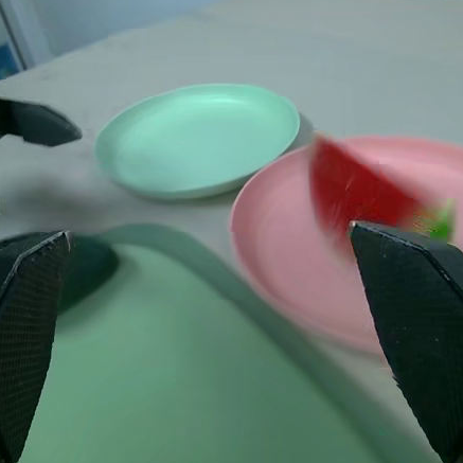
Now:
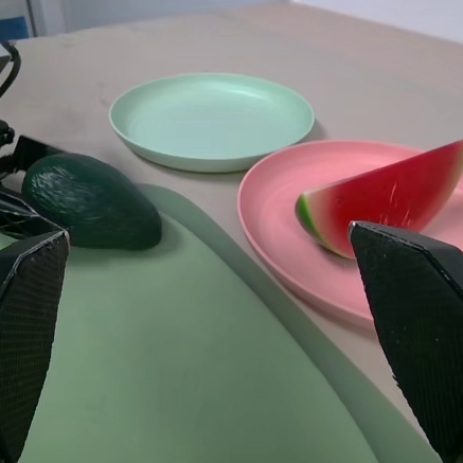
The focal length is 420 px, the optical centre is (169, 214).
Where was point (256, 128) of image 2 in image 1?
[243, 139]
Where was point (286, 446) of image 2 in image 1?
out of view
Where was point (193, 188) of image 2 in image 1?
[186, 218]
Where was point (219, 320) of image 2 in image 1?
[227, 363]
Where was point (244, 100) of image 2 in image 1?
[227, 109]
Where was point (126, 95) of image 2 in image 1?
[109, 127]
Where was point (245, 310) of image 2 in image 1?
[251, 348]
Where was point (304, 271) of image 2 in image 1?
[307, 296]
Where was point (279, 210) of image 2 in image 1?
[274, 230]
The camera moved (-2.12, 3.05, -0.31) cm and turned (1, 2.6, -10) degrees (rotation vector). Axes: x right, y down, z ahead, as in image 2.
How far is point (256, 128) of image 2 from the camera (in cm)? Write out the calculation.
In image 1: (243, 139)
Lens distortion: small
Without the rotation = (243, 139) rotated by (-1, -2.6, 10) degrees = (235, 159)
Parallax in y = 159 − 128 = 31 px
Pixels from centre = 159 − 214 = -55 px
Depth = (focal length × move down − pixels from centre × move ahead) ÷ parallax = (420 × 3.05 − (-55) × (-0.31)) ÷ 31 = (1281 − 17.05) ÷ 31 = 1263.95 ÷ 31 = 40.8 cm
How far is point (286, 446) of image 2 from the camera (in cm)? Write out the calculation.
In image 1: out of view, so can't triangulate
Estimated depth ≈ 17.8 cm
